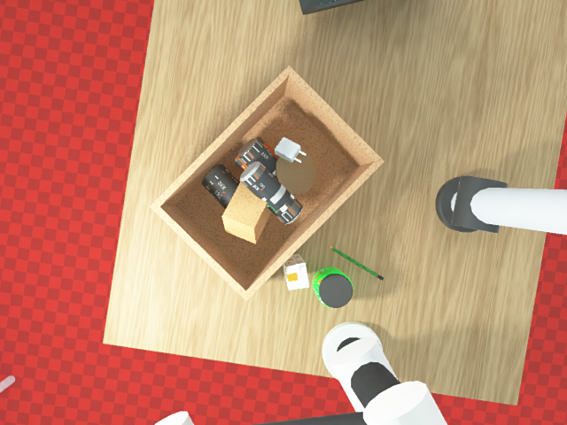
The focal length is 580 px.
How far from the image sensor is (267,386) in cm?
210.6

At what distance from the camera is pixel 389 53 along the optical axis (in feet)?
4.37

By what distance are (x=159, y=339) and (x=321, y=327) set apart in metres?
0.38

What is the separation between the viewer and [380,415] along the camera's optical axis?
83.5 cm

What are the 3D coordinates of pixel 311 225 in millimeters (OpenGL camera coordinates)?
(54, -25, -1116)

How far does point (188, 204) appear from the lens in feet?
4.33

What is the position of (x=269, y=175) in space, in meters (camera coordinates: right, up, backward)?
(-0.027, 0.071, -1.118)

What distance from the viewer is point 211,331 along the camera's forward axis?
133.3 centimetres

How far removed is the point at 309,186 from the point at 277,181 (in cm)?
10.9

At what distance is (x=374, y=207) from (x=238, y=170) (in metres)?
0.33

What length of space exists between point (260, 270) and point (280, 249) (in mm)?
63

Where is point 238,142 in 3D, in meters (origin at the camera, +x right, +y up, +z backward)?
(-0.103, 0.159, -1.321)

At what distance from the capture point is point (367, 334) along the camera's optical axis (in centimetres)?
131.4

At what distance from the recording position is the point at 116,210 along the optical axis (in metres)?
2.06

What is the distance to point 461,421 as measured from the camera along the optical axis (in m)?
2.14

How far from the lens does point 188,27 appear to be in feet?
4.30

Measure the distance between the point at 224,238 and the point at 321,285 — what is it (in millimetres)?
254

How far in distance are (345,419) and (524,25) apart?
1.00 m
